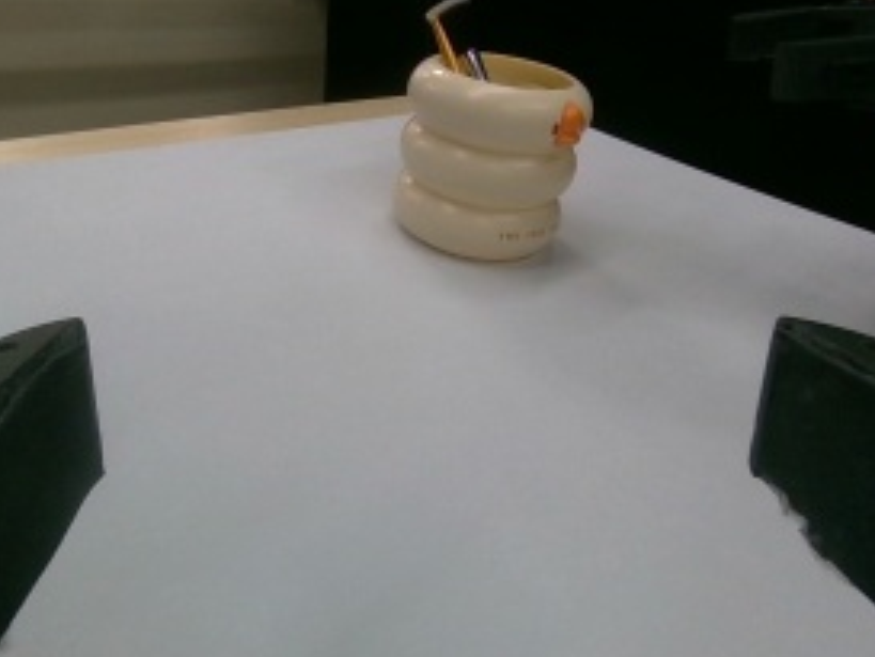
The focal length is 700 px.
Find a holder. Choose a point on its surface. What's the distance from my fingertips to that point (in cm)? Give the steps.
Where the fingertips would meet: at (411, 344), depth ≈ 11.4 cm
Holder: at (495, 155), depth ≈ 36.6 cm
Forward = object depth - fingertip depth = 36.6 - 11.4 = 25.2 cm
Right of the fingertips ≈ 6.5 cm
Down from the fingertips ≈ -8.3 cm
Total distance = √(forward² + right² + down²) = √(25.2² + 6.5² + (-8.3)²) = 27.3 cm
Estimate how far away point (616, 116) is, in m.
1.174
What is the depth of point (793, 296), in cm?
41.1
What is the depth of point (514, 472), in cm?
25.8
